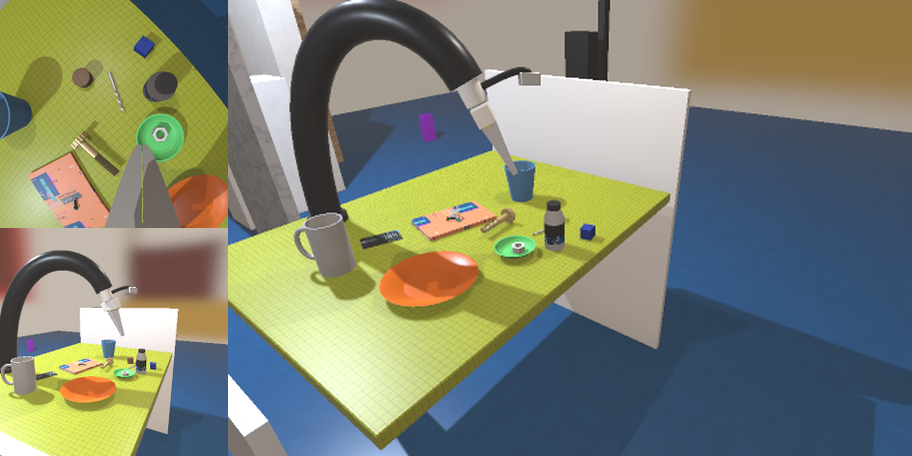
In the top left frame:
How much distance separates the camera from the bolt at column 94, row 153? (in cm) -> Around 31.5 centimeters
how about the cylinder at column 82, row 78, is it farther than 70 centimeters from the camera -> No
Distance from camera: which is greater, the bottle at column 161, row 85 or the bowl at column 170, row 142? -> The bowl
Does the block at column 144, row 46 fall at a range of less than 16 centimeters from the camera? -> No
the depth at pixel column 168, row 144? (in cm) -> Around 32.7 centimeters
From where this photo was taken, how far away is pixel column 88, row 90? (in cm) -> Around 33.7 centimeters
